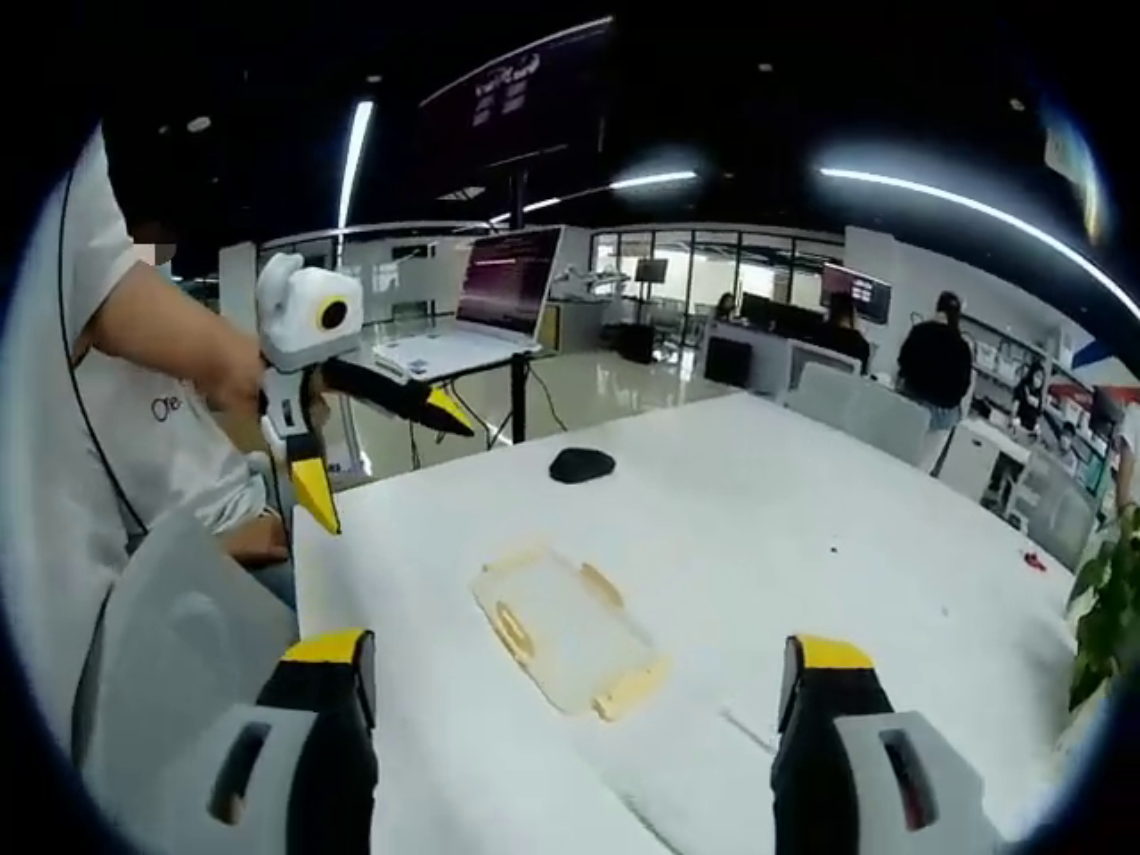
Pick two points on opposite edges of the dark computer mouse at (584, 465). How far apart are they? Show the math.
Actual size ~ 9.6 cm
Opposite edges: (551, 465), (613, 465)
Size in the image = 613 - 551 = 62 px
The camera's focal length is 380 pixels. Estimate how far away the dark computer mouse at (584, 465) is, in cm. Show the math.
Distance = focal length * actual size / size in the image = 380 * 9.6 / 62 = 58.8 cm
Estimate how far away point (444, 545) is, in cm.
40.6
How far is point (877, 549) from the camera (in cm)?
41.0
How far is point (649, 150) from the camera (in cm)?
313.9
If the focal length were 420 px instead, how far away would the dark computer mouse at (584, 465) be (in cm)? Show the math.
Distance = focal length * actual size / size in the image = 420 * 9.6 / 62 = 65.0 cm
